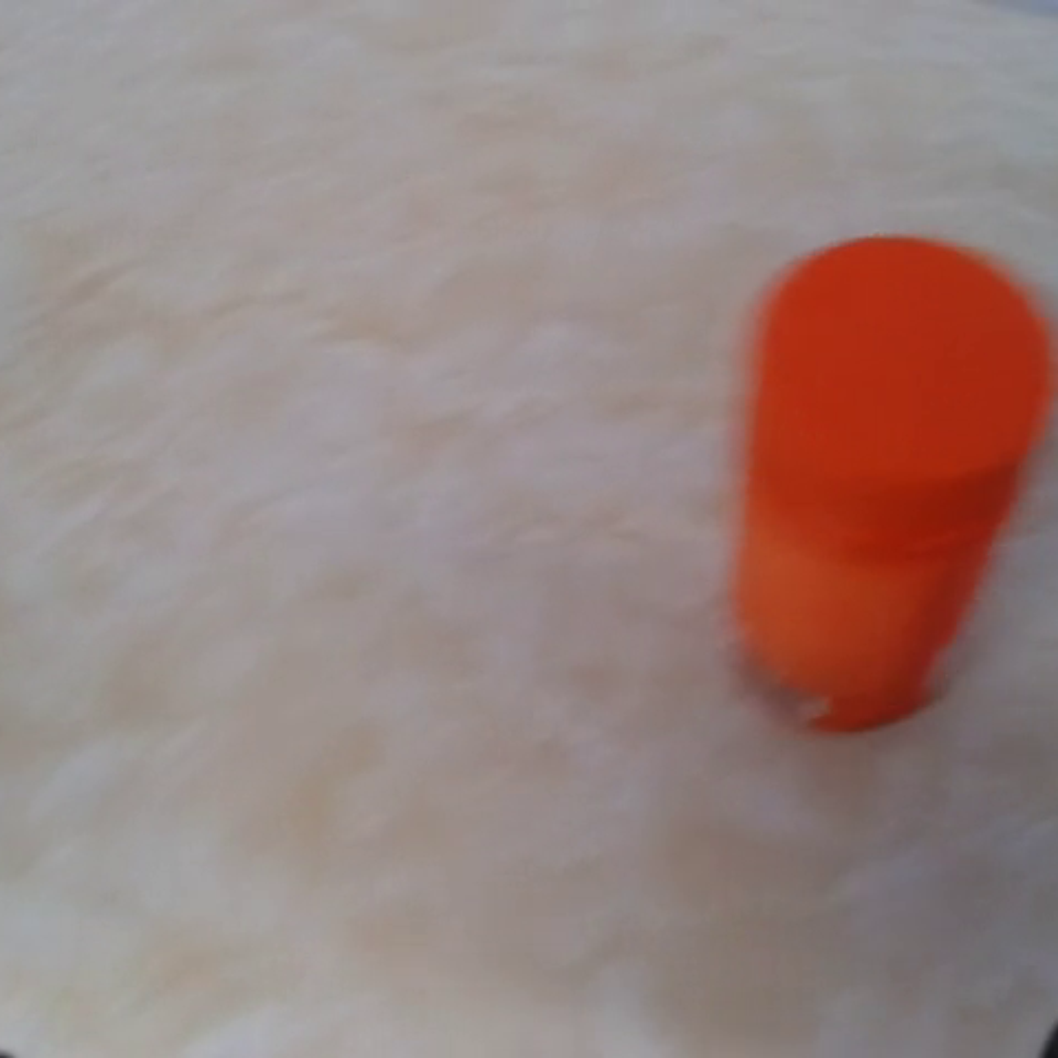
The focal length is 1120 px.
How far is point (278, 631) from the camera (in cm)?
28.8
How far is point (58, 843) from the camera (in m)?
0.27
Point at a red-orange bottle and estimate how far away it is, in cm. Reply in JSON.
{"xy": [902, 358], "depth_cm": 17.3}
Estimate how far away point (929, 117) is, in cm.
35.2
